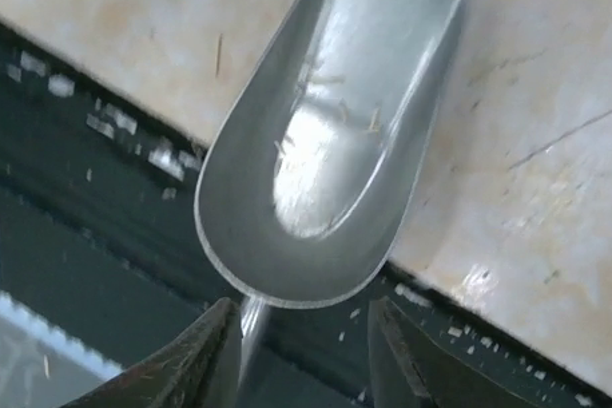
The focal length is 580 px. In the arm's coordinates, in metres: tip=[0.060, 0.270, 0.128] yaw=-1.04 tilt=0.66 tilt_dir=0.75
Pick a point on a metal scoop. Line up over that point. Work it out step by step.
Metal scoop: pixel (316, 155)
Where the gripper would land: (353, 219)
Offset right in the picture ≈ -0.018 m
Offset up in the picture ≈ 0.028 m
Picture right, in the arm's axes = (cos(yaw), sin(yaw)) = (cos(-1.04), sin(-1.04)) = (0.506, -0.862)
Picture up, in the arm's axes = (-sin(yaw), cos(yaw)) = (0.862, 0.506)
Move = offset right × picture right + offset up × picture up = -0.018 × (0.506, -0.862) + 0.028 × (0.862, 0.506) = (0.015, 0.030) m
Goal = tip + move = (0.060, 0.270) + (0.015, 0.030) = (0.075, 0.300) m
Length of the move = √(0.015² + 0.030²) = 0.034 m
Already lined up (within 0.02 m)? 0.034 ≥ 0.02, so no
